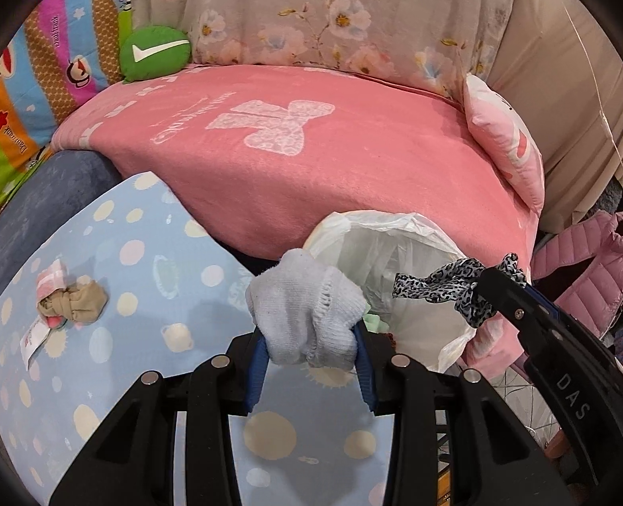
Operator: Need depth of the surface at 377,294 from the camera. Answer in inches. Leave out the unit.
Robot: 18.8
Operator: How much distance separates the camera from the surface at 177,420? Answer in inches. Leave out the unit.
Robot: 7.0
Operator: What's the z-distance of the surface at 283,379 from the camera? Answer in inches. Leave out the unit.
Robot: 9.0
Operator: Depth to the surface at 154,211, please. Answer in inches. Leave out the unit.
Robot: 13.3
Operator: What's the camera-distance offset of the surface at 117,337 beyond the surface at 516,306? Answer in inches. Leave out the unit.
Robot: 5.1
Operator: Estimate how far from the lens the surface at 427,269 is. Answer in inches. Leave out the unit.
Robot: 14.6
